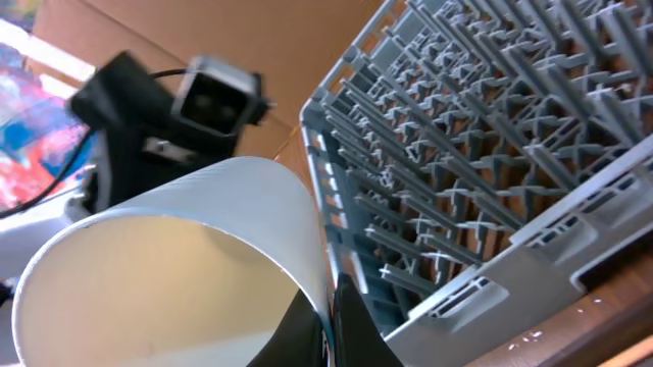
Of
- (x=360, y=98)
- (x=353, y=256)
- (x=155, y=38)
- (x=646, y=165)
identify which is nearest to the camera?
(x=646, y=165)

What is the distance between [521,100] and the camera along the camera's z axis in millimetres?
353

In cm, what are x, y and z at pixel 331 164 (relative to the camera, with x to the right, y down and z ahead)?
(1.2, -2.8, 54.0)

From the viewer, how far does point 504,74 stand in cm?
40.0

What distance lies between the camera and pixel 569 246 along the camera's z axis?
22.1 centimetres

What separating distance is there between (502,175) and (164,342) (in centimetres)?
33.8

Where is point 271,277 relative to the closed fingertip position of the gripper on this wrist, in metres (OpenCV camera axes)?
(-0.021, 0.005, 0.042)

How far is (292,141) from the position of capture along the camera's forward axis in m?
0.909

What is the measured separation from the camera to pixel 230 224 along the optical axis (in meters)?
0.072

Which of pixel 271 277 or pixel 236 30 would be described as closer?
pixel 271 277

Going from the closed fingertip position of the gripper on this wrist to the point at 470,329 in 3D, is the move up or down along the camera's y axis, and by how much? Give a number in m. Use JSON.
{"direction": "down", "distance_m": 0.084}

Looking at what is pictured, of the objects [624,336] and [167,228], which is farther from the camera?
[624,336]

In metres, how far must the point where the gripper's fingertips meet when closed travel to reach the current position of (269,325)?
0.041

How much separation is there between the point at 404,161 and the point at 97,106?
0.334 metres

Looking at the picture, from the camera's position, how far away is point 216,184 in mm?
94

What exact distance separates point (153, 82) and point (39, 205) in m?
0.156

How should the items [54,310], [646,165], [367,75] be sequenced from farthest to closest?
[367,75] → [646,165] → [54,310]

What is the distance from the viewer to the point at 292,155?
2.812 feet

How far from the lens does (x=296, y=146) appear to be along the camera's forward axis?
0.857 metres

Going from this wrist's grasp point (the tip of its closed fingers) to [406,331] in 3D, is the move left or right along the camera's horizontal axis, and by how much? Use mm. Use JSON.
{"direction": "right", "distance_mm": 65}

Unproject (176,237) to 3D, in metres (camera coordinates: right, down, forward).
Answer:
(-0.058, 0.022, 0.129)

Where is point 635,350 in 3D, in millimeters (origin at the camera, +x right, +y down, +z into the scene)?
(207, 112, 219)

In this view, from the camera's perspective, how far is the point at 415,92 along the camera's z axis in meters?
0.523

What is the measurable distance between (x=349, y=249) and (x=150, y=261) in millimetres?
292

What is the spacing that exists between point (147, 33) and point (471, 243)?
0.759 m

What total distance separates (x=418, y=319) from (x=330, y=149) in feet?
1.231

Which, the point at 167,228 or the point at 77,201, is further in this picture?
the point at 77,201
